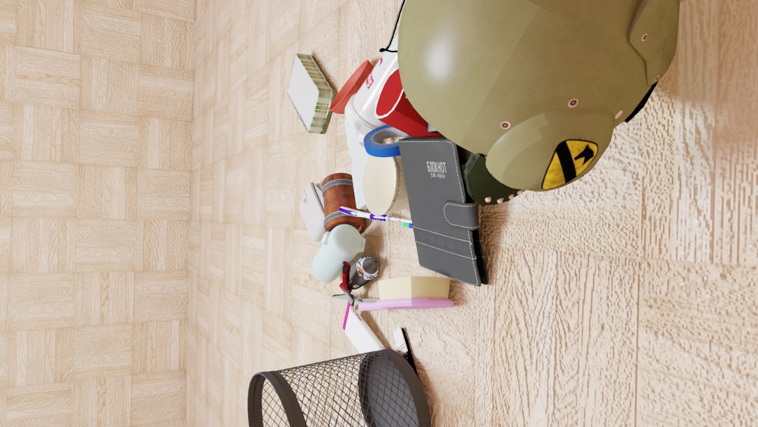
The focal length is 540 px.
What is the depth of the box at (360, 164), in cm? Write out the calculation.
Edge pixels: (366, 125), (357, 208)
Actual size parallel to the image plane ~ 15.6 cm
Size in the image = sqrt((366 - 357)**2 + (208 - 125)**2) = 83 px
Distance = focal length * actual size / size in the image = 540 * 15.6 / 83 = 101.5 cm
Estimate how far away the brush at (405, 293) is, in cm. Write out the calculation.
Edge pixels: (356, 305), (453, 301)
Actual size parallel to the image plane ~ 15.7 cm
Size in the image = sqrt((453 - 356)**2 + (305 - 301)**2) = 97 px
Distance = focal length * actual size / size in the image = 540 * 15.7 / 97 = 87.4 cm
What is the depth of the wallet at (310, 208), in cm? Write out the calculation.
Edge pixels: (310, 182), (315, 242)
Actual size parallel to the image plane ~ 13.6 cm
Size in the image = sqrt((315 - 310)**2 + (242 - 182)**2) = 60 px
Distance = focal length * actual size / size in the image = 540 * 13.6 / 60 = 122.4 cm
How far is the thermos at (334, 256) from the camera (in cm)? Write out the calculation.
Edge pixels: (356, 229), (312, 274)
Actual size parallel to the image plane ~ 12.4 cm
Size in the image = sqrt((356 - 312)**2 + (274 - 229)**2) = 63 px
Distance = focal length * actual size / size in the image = 540 * 12.4 / 63 = 106.3 cm
